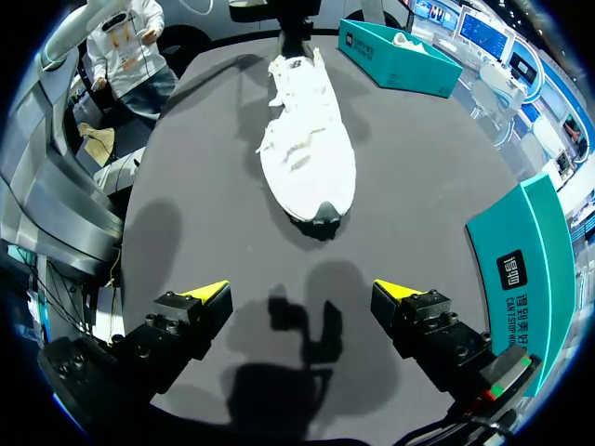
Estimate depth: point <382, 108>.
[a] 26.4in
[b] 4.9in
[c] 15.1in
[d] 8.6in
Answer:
[c] 15.1in
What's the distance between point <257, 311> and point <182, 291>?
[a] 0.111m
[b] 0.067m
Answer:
[a] 0.111m
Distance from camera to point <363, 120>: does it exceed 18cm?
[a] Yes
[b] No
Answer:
[a] Yes
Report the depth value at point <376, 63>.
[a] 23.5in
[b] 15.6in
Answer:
[b] 15.6in
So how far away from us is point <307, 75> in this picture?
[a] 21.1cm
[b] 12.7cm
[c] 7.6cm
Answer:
[a] 21.1cm
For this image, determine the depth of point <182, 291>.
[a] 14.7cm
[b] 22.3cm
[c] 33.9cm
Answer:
[b] 22.3cm
